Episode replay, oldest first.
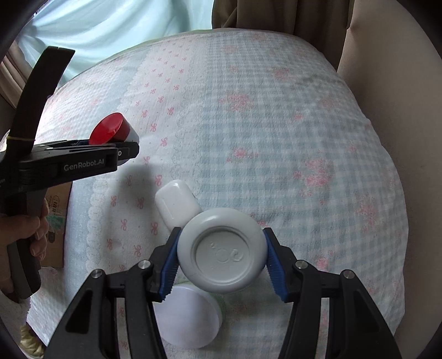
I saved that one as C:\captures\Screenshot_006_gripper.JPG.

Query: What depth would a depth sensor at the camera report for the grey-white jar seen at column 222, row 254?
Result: 9.2 cm
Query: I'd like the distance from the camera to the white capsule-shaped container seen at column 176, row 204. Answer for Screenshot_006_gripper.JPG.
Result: 17.7 cm
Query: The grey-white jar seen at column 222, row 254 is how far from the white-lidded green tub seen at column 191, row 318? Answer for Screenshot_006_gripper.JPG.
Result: 8.7 cm
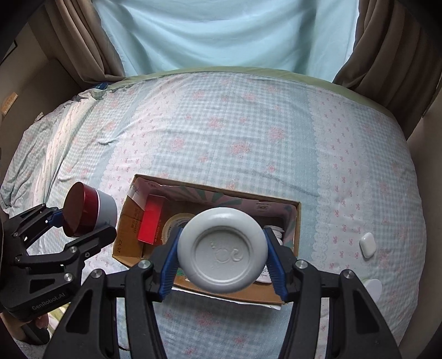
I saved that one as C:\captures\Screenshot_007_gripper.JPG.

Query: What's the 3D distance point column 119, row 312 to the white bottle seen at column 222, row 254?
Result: 42.2 cm
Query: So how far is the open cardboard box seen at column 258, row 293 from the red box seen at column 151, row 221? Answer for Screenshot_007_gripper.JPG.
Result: 24.8 cm
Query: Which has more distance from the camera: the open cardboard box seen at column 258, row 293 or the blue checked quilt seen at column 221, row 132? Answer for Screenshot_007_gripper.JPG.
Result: The blue checked quilt
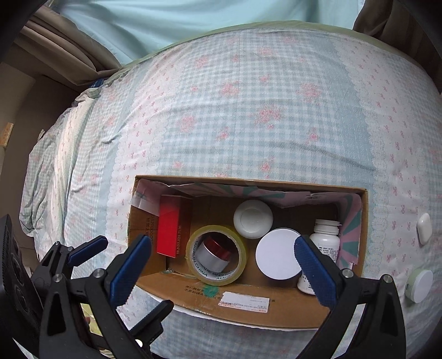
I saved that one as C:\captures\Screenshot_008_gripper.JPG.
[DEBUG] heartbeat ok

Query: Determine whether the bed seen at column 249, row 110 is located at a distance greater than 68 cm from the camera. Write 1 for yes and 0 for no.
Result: 0
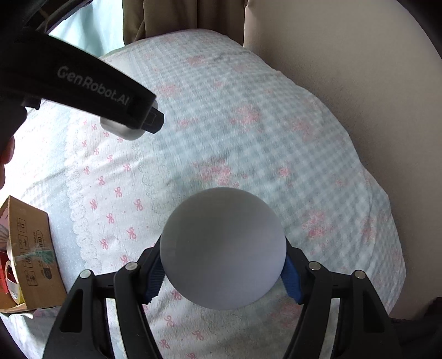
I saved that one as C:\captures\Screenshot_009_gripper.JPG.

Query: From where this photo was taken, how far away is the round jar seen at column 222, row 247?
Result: 8.0 cm
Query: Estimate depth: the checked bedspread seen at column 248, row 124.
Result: 24.5 cm
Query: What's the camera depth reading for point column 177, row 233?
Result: 8.2 cm
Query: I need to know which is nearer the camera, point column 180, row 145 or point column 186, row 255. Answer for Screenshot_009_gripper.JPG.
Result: Point column 186, row 255
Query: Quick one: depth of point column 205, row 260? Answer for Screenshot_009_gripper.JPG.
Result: 7.8 cm
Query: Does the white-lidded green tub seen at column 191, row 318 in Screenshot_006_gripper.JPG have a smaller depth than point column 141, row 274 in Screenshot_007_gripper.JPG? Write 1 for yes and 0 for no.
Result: 0
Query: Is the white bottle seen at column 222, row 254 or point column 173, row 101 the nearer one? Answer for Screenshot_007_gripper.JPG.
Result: The white bottle seen at column 222, row 254
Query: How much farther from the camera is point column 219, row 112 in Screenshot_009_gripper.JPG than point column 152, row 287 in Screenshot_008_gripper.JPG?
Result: 4.4 cm
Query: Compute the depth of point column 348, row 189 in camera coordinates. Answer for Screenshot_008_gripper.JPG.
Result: 14.4 cm
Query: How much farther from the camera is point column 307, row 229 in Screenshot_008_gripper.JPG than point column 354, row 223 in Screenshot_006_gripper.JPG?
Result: 6.9 cm
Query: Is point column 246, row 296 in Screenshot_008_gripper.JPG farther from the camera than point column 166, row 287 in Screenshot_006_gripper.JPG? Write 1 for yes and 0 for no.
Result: 1
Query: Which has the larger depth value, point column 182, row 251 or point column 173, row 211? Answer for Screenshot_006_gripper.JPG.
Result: Point column 173, row 211
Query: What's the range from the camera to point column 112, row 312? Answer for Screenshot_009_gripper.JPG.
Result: 14.4 cm
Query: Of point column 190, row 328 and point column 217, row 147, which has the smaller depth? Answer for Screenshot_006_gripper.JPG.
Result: Point column 190, row 328
